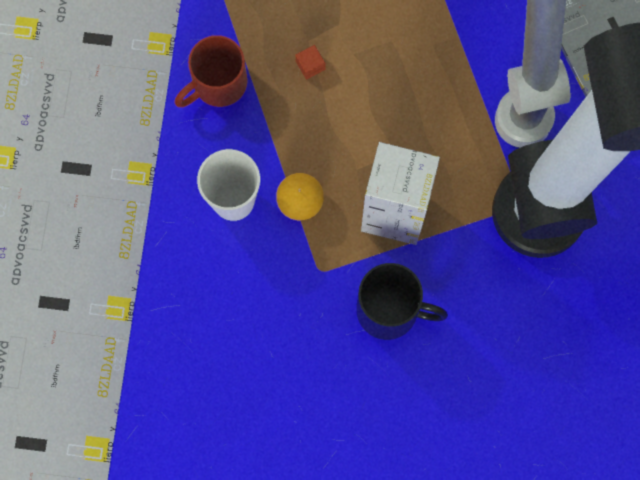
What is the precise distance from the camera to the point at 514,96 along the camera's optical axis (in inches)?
73.55

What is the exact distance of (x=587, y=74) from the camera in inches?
79.19

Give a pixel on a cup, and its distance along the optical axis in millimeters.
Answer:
[229,183], 1986 millimeters

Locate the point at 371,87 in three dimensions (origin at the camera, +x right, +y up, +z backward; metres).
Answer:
(0.070, 0.207, -2.019)

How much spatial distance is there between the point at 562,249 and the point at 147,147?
3.277 ft

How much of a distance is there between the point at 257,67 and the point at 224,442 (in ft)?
1.67

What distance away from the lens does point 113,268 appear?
2.64 meters

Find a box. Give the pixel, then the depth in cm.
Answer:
[398,193], 178.3 cm

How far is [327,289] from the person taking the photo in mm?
1959

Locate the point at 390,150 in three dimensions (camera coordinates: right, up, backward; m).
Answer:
(0.085, 0.108, -1.795)

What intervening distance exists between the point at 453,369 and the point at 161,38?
107.4cm

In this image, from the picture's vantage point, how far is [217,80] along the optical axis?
6.620 feet

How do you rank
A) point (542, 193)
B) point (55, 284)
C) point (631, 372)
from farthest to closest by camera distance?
1. point (55, 284)
2. point (631, 372)
3. point (542, 193)

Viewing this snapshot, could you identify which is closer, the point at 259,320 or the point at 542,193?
the point at 542,193

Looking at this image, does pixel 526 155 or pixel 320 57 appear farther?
pixel 320 57

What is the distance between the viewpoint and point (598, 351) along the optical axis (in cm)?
194.1

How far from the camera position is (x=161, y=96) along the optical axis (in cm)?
271.3

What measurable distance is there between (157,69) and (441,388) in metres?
1.05

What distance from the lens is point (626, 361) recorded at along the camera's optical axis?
1938 millimetres
